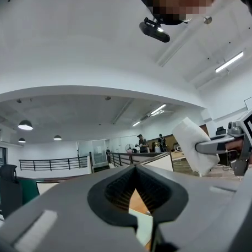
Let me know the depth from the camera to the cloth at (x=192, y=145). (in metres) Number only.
0.184

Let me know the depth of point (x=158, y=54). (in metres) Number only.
2.000

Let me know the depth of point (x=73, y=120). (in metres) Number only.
4.677

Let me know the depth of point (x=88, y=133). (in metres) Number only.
5.270

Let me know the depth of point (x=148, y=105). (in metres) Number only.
4.469

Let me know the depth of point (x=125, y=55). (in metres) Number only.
1.655

